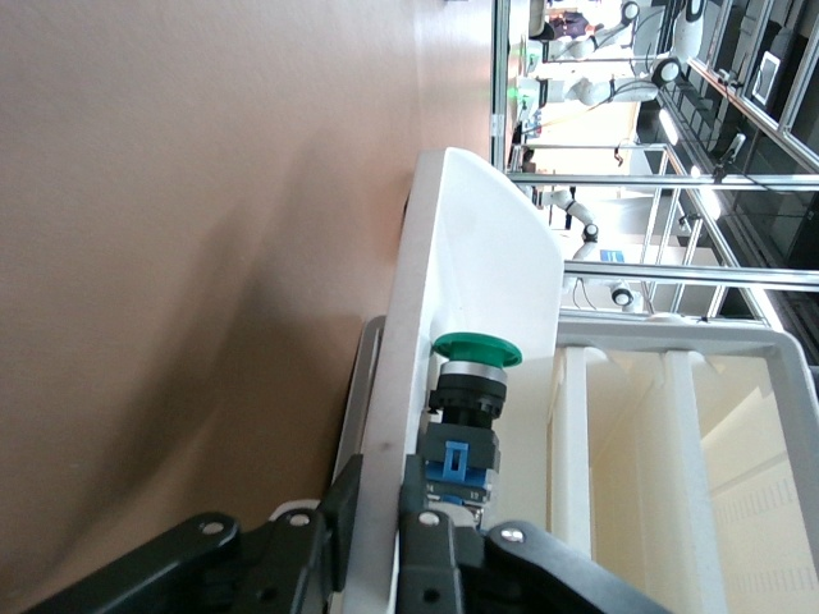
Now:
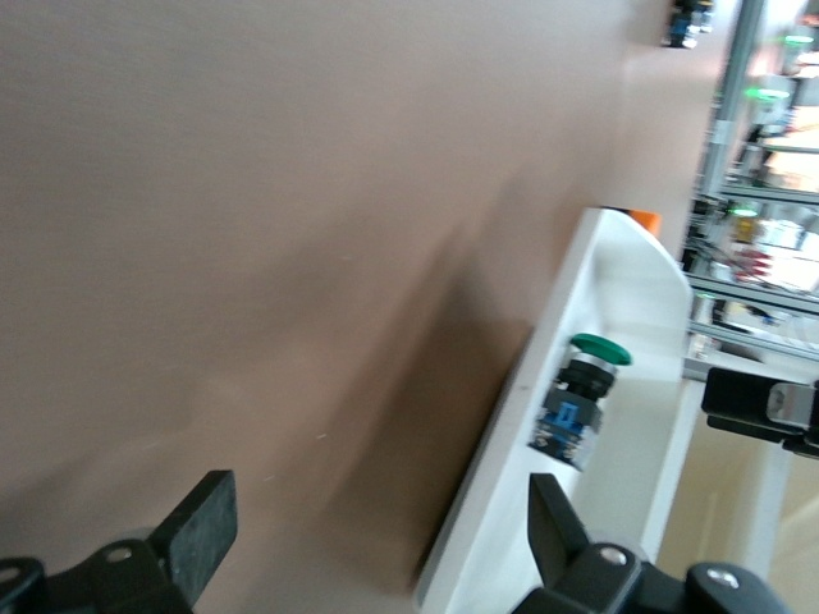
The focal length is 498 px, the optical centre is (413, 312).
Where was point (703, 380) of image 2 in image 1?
[580, 345]
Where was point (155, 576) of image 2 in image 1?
on the gripper
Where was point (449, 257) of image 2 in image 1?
[208, 210]
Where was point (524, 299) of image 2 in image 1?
[348, 287]
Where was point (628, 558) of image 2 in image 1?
on the gripper
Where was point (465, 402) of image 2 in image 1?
[291, 451]
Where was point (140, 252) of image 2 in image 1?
out of view
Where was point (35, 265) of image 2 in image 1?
out of view
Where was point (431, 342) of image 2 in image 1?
[204, 367]
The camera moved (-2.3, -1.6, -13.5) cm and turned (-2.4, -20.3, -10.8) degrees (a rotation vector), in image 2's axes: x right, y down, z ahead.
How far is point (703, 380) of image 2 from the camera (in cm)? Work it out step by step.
Match in image 1: (580, 345)
Lens distortion: small
Without the rotation = (580, 345) rotated by (2.4, 20.3, 10.8) degrees = (801, 385)
Parallax in x = 801 − 703 = 98 px
Pixels from centre = 801 − 413 = 388 px
Depth = (focal length × move right − pixels from centre × move ahead) ÷ parallax = (498 × (-2.3) − 388 × (-13.5)) ÷ 98 = (-1145.4 − (-5238)) ÷ 98 = 4092.6 ÷ 98 = 41.8 cm
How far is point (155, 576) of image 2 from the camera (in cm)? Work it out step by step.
Match in image 1: it moves with the camera, so can't triangulate
Estimated depth ≈ 9.5 cm
